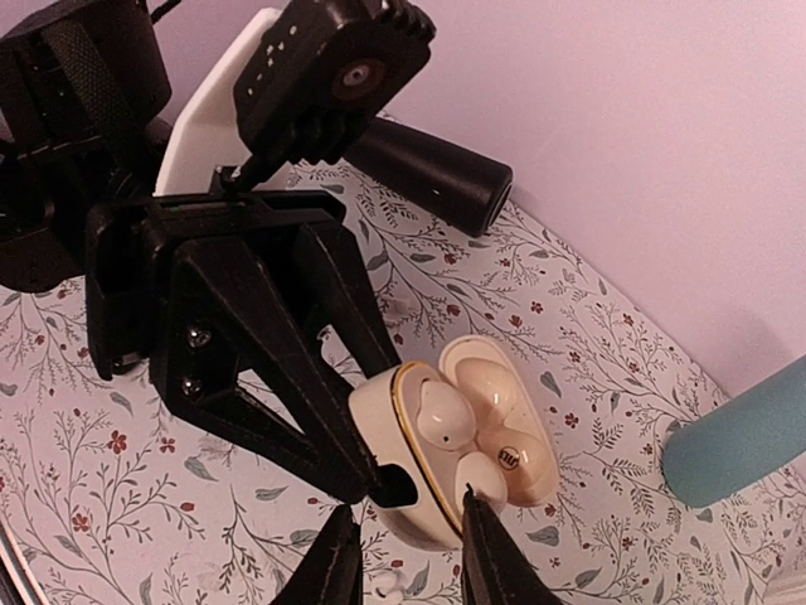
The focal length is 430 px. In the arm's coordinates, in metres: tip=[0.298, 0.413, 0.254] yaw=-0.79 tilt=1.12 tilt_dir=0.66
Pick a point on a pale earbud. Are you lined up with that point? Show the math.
Pale earbud: at (446, 421)
Spot straight below the gripper: (405, 522)
Offset right in the picture ≈ 0.006 m
Offset up in the picture ≈ 0.021 m
Picture right, in the arm's axes = (cos(yaw), sin(yaw)) = (cos(-0.79), sin(-0.79)) = (0.704, -0.710)
Picture up, in the arm's axes = (-sin(yaw), cos(yaw)) = (0.710, 0.704)
Move = offset right × picture right + offset up × picture up = 0.006 × (0.704, -0.710) + 0.021 × (0.710, 0.704) = (0.019, 0.011) m
Goal = tip + move = (0.298, 0.413) + (0.019, 0.011) = (0.317, 0.424) m
Length of the move = √(0.019² + 0.011²) = 0.022 m
Lined up (within 0.02 m)? 0.022 ≥ 0.02, so no
